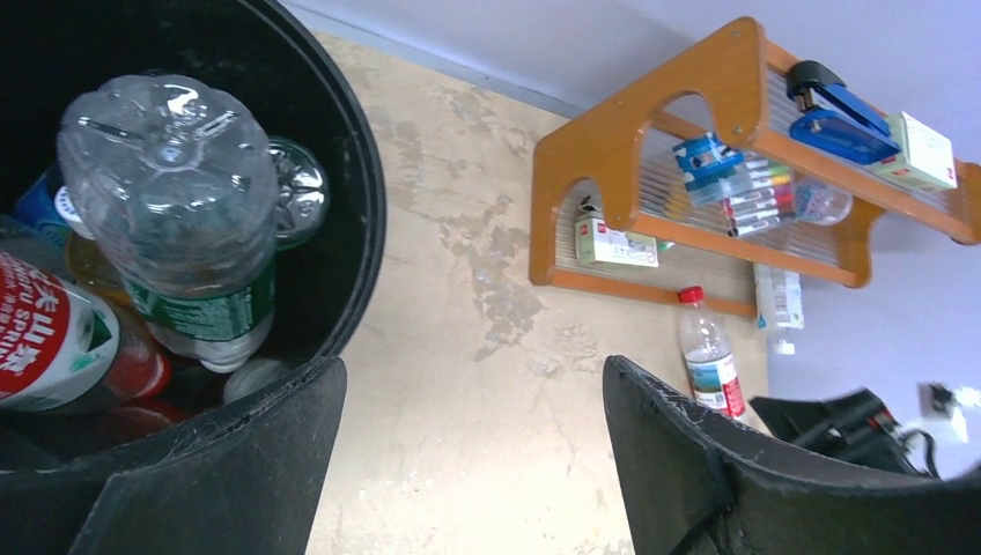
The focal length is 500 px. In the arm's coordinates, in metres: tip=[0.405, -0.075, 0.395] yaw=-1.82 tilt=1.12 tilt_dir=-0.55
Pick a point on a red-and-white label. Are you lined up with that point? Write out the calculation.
Red-and-white label: pixel (52, 369)
Spot straight below the gripper: (279, 373)
Gap right in the picture: about -0.124 m
Gap up in the picture: about -0.002 m
Picture right, in the arm's axes = (cos(yaw), sin(yaw)) = (cos(-1.82), sin(-1.82)) = (-0.247, -0.969)
Picture up, in the arm's axes = (-sin(yaw), cos(yaw)) = (0.969, -0.247)
Move = gap right * picture right + gap up * picture up = -0.124 * (-0.247, -0.969) + (-0.002) * (0.969, -0.247) = (0.029, 0.121) m
New position = tip + move = (0.405, -0.075) + (0.029, 0.121) = (0.434, 0.046) m
Length of the move = sqrt(0.029^2 + 0.121^2) = 0.124 m
Lined up (within 0.02 m)? 0.124 >= 0.02, so no
